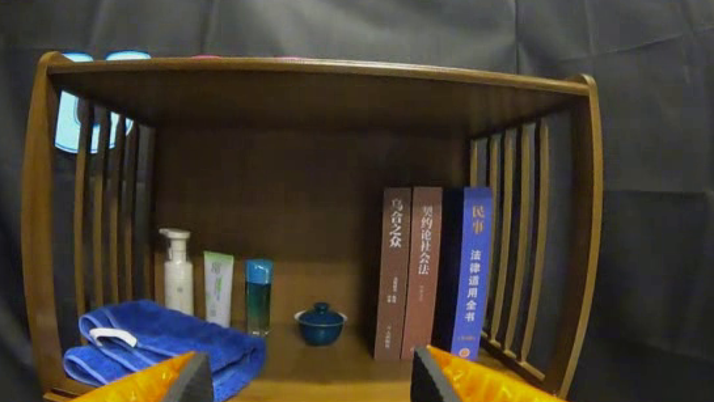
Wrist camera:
**Can you tell how far the spot at pixel <110, 45> is from the camera? (in centimetres) Just the number.**
95.6

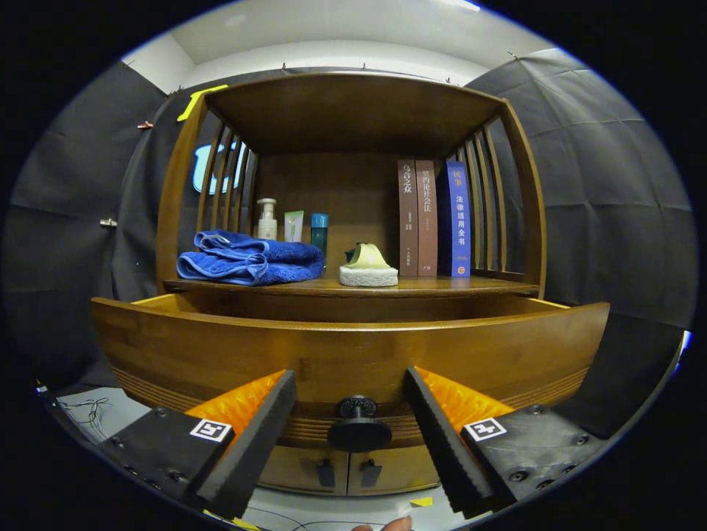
**Can you tell how far the spot at pixel <295, 333> is from the camera? (in centimetres) Just the number.**
13.3

